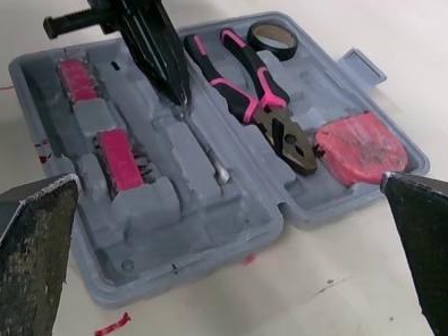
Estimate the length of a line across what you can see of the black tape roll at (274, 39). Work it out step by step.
True span ≈ 4.3 cm
Edges: (249, 29), (296, 49)
Apparent span = sqrt((296 - 249)^2 + (49 - 29)^2) = 51 px
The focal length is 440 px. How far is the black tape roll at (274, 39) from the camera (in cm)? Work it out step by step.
Distance = focal length * true span / apparent span = 440 * 4.3 / 51 = 37.1 cm
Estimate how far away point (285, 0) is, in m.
0.452
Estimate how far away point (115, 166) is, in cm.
26.7
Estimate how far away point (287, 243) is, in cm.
26.8
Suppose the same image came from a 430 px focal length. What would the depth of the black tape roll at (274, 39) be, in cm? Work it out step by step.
Distance = focal length * true span / apparent span = 430 * 4.3 / 51 = 36.3 cm
